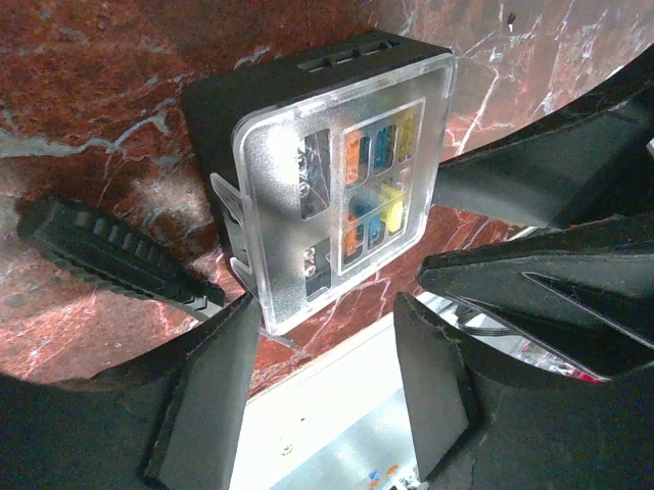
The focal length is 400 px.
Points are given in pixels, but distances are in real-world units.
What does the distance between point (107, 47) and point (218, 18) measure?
31 mm

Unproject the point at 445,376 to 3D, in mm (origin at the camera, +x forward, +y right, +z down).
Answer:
(85, 25, 28)

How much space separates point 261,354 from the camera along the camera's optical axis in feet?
0.714

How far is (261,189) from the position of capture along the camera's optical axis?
107 millimetres

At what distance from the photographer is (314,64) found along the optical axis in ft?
0.411

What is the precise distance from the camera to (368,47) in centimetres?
13.5

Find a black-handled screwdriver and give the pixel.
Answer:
(102, 255)

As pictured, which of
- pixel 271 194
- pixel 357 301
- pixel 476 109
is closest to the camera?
pixel 271 194

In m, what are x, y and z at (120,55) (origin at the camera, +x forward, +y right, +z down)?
(0.103, -0.054, -0.050)

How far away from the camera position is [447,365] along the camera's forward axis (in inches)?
3.29

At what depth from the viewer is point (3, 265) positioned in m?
0.112

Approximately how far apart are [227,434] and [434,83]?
12.4cm

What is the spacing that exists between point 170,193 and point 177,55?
0.141ft

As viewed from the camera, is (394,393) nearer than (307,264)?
No

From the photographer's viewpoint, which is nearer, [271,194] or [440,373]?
[440,373]

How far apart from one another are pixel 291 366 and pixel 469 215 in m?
0.168

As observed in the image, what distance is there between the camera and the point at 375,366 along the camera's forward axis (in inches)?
12.97

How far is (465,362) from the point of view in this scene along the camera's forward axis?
0.266 feet
